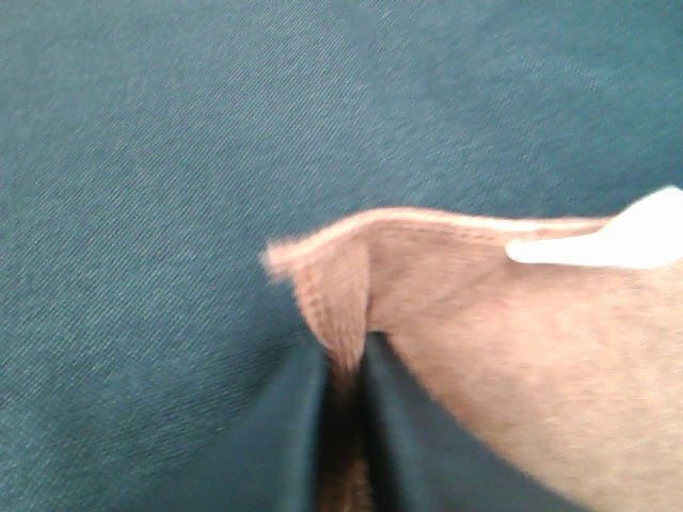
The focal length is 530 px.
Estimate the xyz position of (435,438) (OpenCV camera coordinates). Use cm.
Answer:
(1.4, 3.0, 7.6)

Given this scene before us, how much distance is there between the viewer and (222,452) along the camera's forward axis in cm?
7.2

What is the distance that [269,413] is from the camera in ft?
0.272

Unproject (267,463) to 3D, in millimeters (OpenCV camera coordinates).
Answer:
(-9, 30, 69)

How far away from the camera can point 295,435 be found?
77mm

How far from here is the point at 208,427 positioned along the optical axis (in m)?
0.156

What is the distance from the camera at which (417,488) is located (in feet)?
0.212

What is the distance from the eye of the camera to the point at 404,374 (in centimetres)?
9.6

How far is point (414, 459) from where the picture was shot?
0.233 ft

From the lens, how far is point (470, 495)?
0.202 ft

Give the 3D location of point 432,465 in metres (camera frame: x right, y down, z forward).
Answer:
(0.012, 0.030, 0.069)

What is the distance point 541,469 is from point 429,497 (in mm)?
99

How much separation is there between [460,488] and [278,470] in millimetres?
23

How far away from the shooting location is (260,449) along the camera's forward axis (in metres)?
0.073
